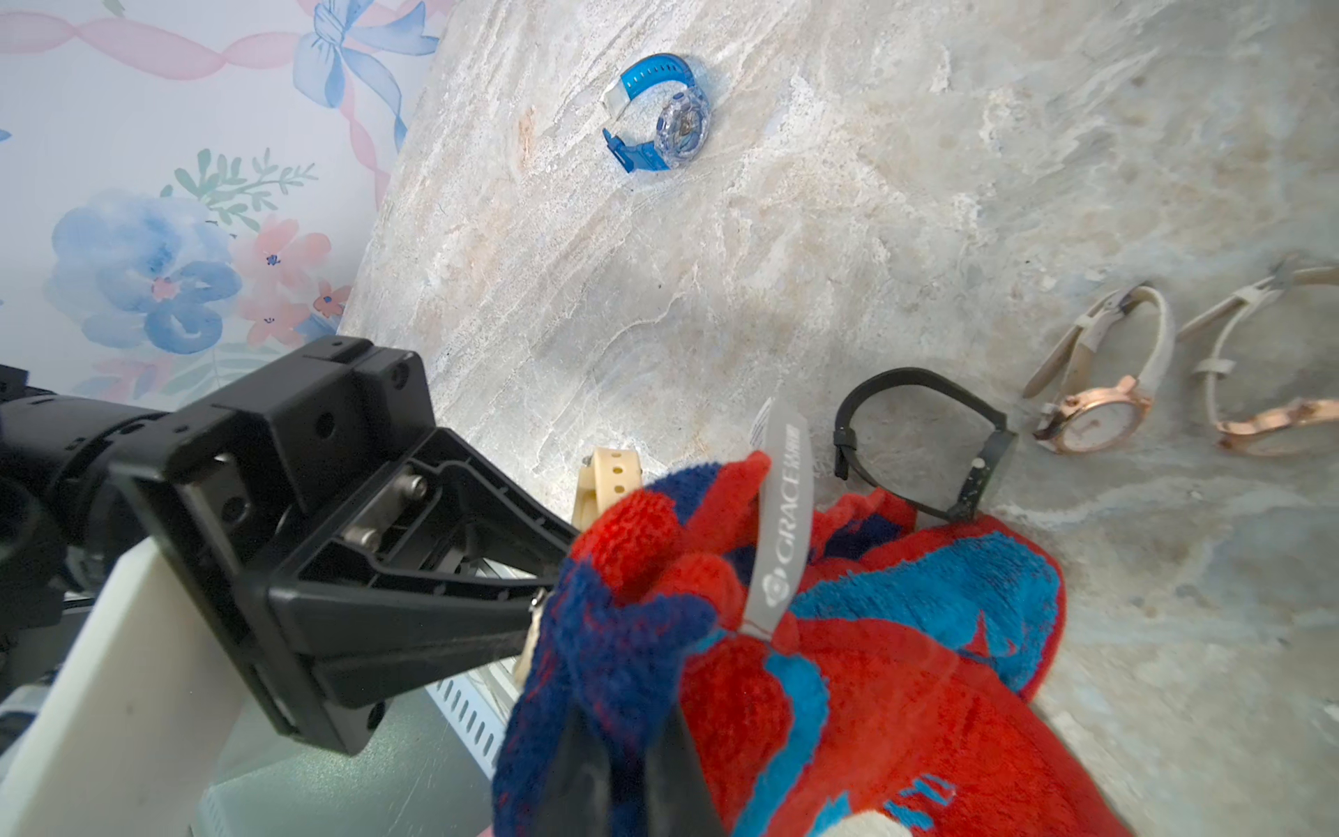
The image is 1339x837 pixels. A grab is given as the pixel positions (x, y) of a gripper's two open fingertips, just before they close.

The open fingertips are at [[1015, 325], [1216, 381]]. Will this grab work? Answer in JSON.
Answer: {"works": true}

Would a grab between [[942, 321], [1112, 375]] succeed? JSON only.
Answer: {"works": false, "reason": "finger_hits_object"}

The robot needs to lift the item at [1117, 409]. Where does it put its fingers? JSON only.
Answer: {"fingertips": [[1018, 372], [1194, 384]]}

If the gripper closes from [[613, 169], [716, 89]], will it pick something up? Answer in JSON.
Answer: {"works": true}

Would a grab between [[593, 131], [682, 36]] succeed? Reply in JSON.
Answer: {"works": false, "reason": "slips"}

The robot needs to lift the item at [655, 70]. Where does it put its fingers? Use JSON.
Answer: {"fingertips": [[609, 169], [704, 65]]}

